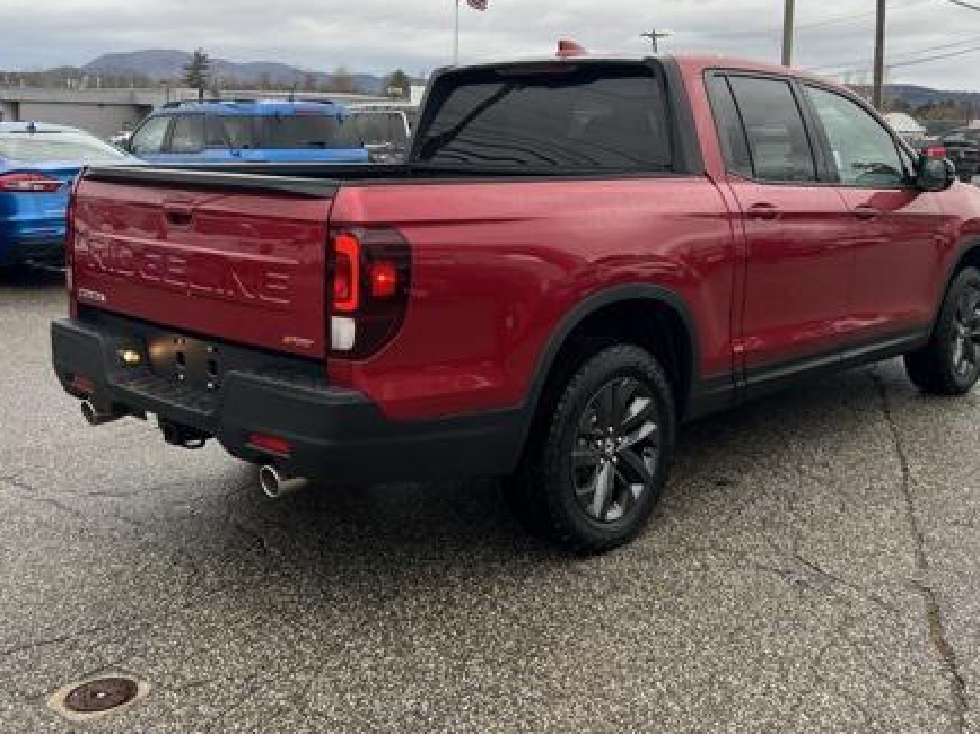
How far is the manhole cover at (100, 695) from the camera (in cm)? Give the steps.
Endpoints: (59, 707), (139, 684)
Physical size ≈ 22.6 cm
Apparent size = sqrt((139 - 59)^2 + (707 - 684)^2) = 83 px
Focal length ≈ 1060 px
Depth = focal length * physical size / apparent size = 1060 * 22.6 / 83 = 288.6 cm
